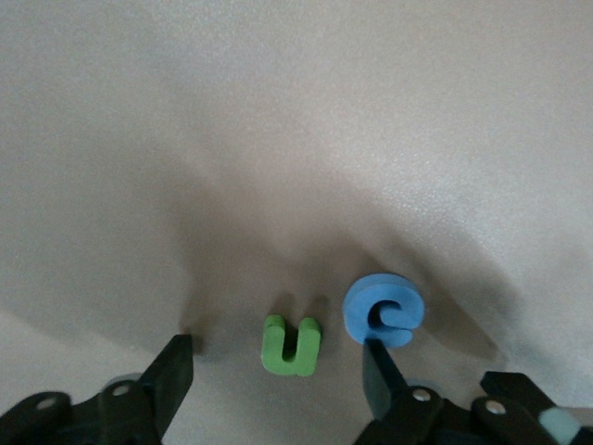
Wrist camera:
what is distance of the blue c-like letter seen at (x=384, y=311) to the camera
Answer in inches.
5.4 in

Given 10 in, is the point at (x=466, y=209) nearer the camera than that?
yes

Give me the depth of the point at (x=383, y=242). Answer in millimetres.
138 mm

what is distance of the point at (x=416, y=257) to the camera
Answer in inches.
5.5 in

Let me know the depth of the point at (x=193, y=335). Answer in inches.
5.8 in

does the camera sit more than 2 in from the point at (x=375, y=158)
yes

